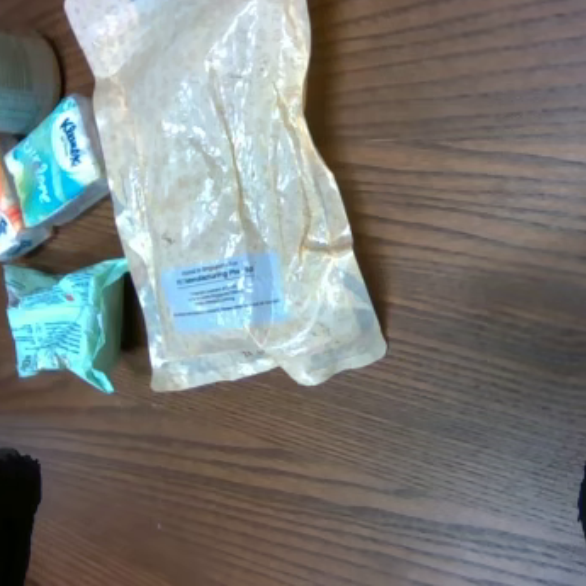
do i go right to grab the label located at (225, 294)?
no

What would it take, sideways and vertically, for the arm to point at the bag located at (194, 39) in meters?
0.059 m to the left, then 0.066 m up

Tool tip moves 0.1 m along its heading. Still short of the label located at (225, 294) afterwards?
yes

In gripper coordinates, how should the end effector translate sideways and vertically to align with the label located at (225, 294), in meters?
0.046 m to the left, then 0.045 m down

